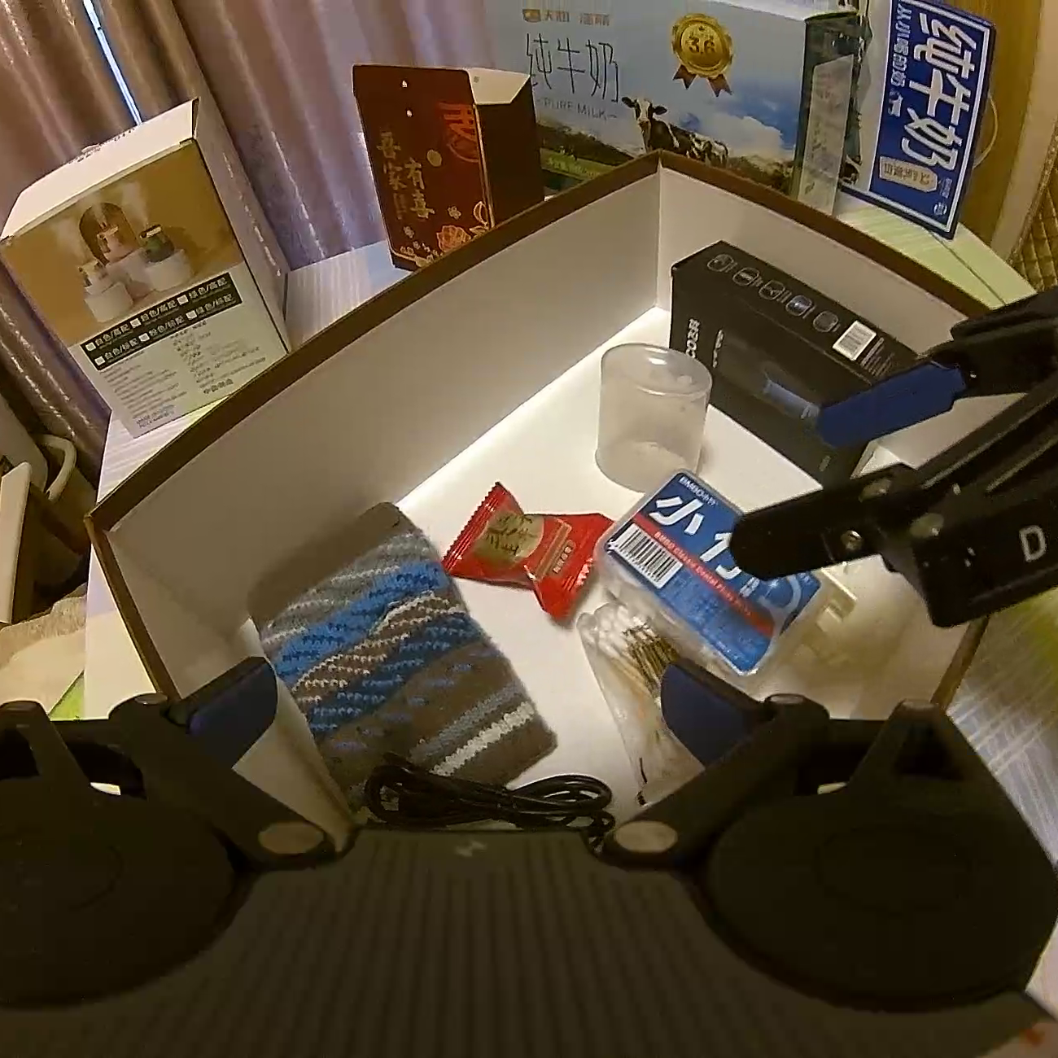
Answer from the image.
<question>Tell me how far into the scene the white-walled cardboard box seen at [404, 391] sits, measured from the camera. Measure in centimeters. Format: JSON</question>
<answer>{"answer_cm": 27.3}</answer>
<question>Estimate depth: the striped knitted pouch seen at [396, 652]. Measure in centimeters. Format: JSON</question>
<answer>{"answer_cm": 24.7}</answer>
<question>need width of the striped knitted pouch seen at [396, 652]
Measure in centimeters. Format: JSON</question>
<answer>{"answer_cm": 8.5}</answer>
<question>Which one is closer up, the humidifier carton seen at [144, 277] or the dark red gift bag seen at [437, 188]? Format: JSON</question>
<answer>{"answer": "humidifier carton"}</answer>
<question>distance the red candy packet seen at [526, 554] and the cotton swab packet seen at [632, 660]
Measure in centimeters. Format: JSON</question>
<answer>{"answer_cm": 6.3}</answer>
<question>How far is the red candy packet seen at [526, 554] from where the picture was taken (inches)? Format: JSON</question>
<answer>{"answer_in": 10.1}</answer>
